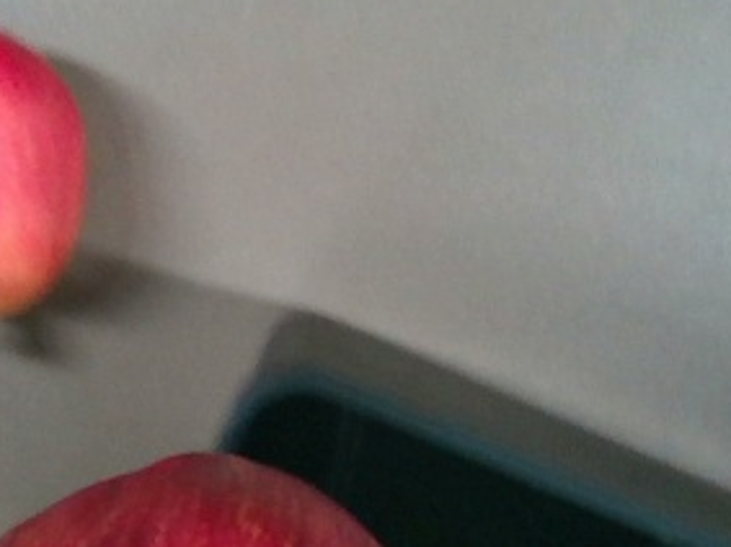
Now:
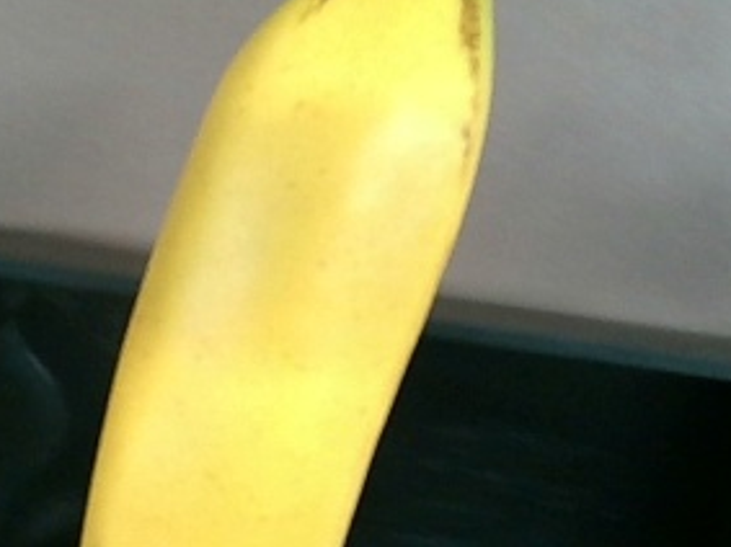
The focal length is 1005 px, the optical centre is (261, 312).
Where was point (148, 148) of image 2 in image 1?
[598, 306]
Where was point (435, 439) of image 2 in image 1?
out of view
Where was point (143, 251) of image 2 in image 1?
[553, 407]
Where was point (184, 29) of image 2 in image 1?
[680, 196]
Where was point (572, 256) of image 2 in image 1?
out of view
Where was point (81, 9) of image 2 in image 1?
[581, 145]
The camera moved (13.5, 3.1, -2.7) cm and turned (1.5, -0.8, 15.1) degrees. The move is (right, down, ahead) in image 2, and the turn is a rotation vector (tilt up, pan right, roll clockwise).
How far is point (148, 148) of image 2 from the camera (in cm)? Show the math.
In image 1: (598, 306)
Lens distortion: small
Corrected for the turn = (598, 306) rotated by (-1.5, 0.8, -15.1) degrees = (603, 242)
Parallax in x = 603 - 148 = 455 px
Pixels from centre = 603 - 261 = 342 px
Depth = (focal length * move right - pixels from centre * move ahead) / parallax = (1005 * 13.5 - 342 * (-2.7)) / 455 = (13567.5 - (-923.4)) / 455 = 14490.9 / 455 = 31.8 cm
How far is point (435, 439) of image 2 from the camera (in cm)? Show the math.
In image 1: out of view, so can't triangulate
Estimated depth ≈ 33.3 cm
